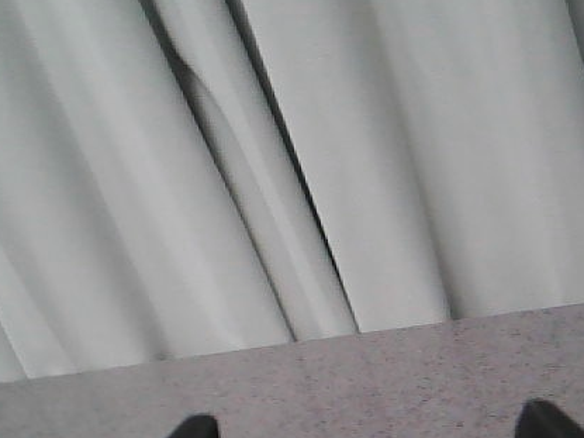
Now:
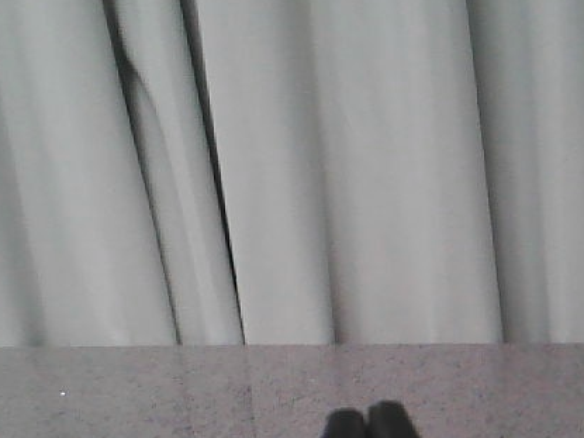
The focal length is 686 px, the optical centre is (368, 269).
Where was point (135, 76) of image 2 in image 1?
[194, 78]
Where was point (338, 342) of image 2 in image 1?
[455, 319]
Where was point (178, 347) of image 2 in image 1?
[293, 345]
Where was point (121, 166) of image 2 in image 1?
[198, 174]
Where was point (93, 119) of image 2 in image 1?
[160, 131]
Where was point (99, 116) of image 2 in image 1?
[165, 127]
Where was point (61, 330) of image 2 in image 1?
[179, 340]
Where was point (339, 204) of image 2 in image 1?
[431, 172]
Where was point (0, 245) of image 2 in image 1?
[104, 270]
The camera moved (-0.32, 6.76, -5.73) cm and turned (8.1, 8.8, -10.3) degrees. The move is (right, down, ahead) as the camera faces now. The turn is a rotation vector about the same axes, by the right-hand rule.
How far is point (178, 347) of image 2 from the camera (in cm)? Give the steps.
Match in image 1: (293, 345)
Lens distortion: small
Corrected for the turn = (293, 345) rotated by (-8.1, -8.8, 10.3) degrees = (158, 424)
Parallax in y = 424 - 347 = 77 px
Pixels from centre = 424 - 269 = 155 px
Depth = (focal length × move down - pixels from centre × move ahead) / parallax = (686 × 6.76 - 155 × (-5.73)) / 77 = (4637.36 - (-888.15)) / 77 = 5525.51 / 77 = 71.8 cm
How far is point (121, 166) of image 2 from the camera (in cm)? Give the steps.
Match in image 1: (198, 174)
Lens distortion: small
Corrected for the turn = (198, 174) rotated by (-8.1, -8.8, 10.3) degrees = (96, 229)
Parallax in y = 229 - 166 = 63 px
Pixels from centre = 229 - 269 = -40 px
Depth = (focal length × move down - pixels from centre × move ahead) / parallax = (686 × 6.76 - (-40) × (-5.73)) / 63 = (4637.36 - 229.2) / 63 = 4408.16 / 63 = 70.0 cm
